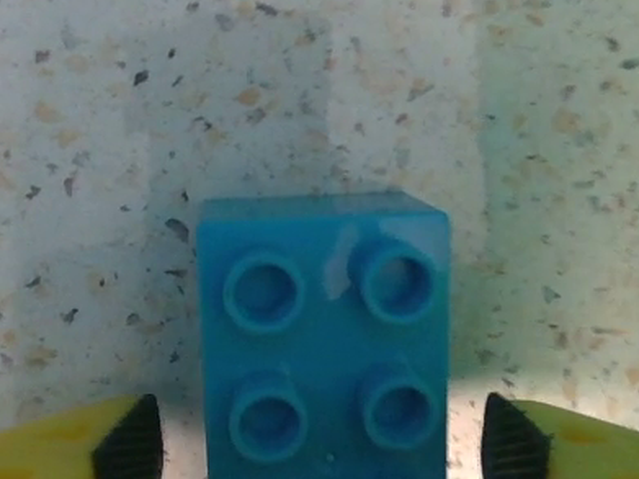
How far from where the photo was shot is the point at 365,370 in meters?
0.080

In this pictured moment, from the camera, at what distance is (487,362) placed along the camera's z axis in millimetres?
105

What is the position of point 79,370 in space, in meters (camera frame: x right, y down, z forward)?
(-0.036, 0.019, 0.096)

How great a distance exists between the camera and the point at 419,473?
85 mm

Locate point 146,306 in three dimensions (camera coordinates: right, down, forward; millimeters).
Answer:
(-26, 10, 95)

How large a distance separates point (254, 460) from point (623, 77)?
78 millimetres

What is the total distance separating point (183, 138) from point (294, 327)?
3.3cm

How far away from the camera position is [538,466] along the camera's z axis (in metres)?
0.073

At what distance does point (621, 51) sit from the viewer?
97 millimetres

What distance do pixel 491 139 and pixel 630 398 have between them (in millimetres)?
51

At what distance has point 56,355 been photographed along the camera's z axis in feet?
0.311

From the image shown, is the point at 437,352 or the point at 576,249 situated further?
the point at 576,249

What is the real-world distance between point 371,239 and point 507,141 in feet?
0.110

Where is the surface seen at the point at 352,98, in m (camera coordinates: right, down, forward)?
(0.005, -0.021, 0.093)

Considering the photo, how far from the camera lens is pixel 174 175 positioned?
92 millimetres

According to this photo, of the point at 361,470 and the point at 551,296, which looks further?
the point at 551,296

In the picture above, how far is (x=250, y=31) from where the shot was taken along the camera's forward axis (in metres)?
0.089

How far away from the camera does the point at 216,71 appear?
89mm

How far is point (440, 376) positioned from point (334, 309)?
0.017 meters
